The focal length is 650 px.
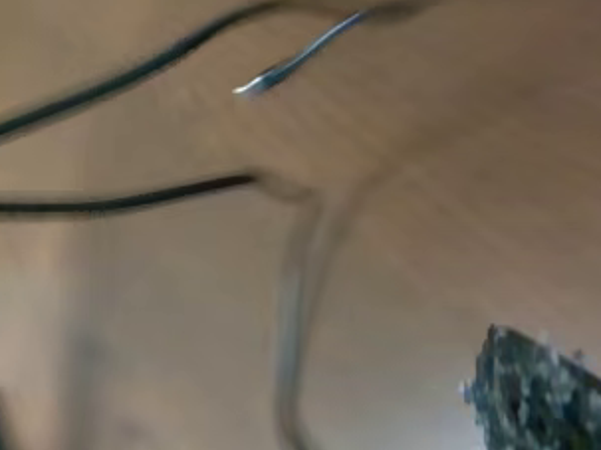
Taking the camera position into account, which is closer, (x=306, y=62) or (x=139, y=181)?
(x=306, y=62)

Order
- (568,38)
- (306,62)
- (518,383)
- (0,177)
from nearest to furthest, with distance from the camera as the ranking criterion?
1. (518,383)
2. (568,38)
3. (306,62)
4. (0,177)

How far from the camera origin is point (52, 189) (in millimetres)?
614

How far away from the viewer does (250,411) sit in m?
0.368

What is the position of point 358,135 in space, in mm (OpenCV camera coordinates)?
(28, -46, 335)

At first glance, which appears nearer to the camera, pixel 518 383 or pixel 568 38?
pixel 518 383

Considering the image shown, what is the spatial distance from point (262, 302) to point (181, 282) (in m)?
0.083

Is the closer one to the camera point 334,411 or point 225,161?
point 334,411

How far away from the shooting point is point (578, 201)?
0.256 metres

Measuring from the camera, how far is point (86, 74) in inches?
23.23

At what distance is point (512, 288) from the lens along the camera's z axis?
0.886ft

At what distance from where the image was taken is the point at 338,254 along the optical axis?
0.335 metres

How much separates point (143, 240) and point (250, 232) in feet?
0.402

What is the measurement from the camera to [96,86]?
570 millimetres

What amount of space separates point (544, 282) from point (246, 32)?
245 millimetres

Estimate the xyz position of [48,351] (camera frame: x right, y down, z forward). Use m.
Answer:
(-0.232, 0.118, 0.572)

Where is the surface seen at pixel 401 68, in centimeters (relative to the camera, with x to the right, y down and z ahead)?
(4.8, -7.6, 32.0)

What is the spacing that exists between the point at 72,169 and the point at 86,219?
6.5 cm

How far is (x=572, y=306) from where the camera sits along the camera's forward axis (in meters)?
0.254

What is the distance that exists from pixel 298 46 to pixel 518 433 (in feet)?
1.040

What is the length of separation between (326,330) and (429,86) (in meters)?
0.128

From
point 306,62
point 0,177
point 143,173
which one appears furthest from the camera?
point 0,177

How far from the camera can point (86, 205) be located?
0.553m
